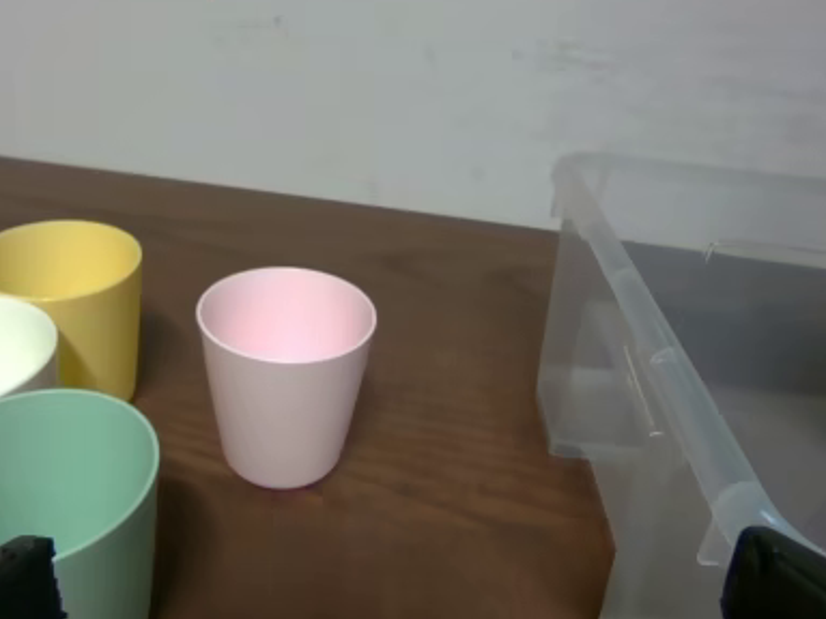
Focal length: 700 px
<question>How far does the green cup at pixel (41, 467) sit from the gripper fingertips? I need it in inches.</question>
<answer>approximately 7.9 in</answer>
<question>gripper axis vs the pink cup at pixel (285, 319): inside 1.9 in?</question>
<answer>no</answer>
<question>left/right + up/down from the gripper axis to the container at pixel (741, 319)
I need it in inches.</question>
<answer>right 8.2 in, down 4.0 in</answer>
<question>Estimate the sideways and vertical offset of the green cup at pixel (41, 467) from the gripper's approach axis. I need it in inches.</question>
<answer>left 4.8 in, down 3.4 in</answer>
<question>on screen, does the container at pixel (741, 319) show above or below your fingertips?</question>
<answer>above</answer>
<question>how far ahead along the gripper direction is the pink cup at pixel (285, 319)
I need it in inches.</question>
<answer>approximately 9.3 in</answer>
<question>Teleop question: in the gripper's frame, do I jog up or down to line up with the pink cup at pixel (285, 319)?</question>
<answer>down</answer>
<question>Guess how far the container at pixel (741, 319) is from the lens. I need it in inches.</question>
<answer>approximately 15.7 in</answer>
